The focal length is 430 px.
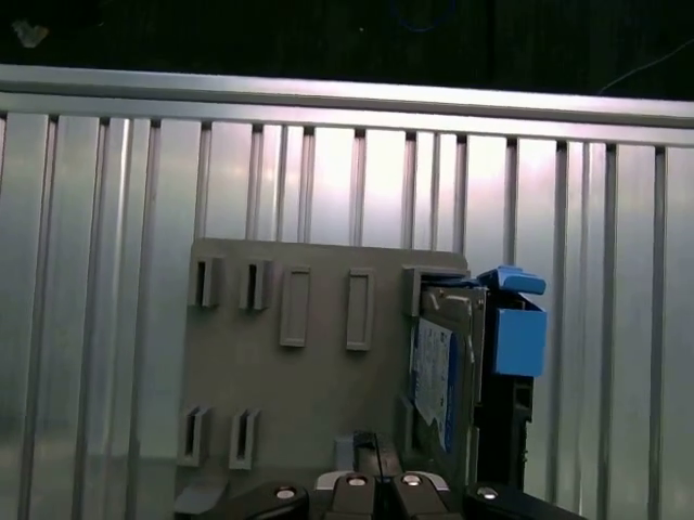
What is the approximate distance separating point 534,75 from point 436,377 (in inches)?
44.95

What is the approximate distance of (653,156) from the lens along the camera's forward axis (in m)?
0.34

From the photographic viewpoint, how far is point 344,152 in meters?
0.33

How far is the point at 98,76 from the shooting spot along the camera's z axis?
1.063ft

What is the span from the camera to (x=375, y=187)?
0.33 m

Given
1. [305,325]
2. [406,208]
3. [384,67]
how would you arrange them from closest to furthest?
[305,325]
[406,208]
[384,67]

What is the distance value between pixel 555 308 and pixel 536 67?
103.1cm

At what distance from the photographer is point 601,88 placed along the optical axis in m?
1.13

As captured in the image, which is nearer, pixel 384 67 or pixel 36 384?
pixel 36 384

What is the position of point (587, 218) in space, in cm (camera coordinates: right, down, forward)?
(18.8, -3.7, 33.4)

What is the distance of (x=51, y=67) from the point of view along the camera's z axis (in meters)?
0.32

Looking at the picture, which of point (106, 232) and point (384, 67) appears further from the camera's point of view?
point (384, 67)

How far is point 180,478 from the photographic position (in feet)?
1.03

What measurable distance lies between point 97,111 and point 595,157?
15.29 inches

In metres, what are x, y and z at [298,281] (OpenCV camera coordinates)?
(-0.035, 0.011, 0.312)

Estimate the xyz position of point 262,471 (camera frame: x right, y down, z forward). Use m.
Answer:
(-0.062, 0.152, 0.314)

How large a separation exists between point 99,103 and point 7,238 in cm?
12.4

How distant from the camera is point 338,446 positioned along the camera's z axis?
0.31 meters

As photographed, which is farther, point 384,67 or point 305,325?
point 384,67

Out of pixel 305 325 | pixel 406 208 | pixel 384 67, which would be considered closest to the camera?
pixel 305 325

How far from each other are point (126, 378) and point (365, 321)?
18.5 cm

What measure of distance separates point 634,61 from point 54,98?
4.428 ft

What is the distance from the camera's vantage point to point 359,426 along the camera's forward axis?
316mm
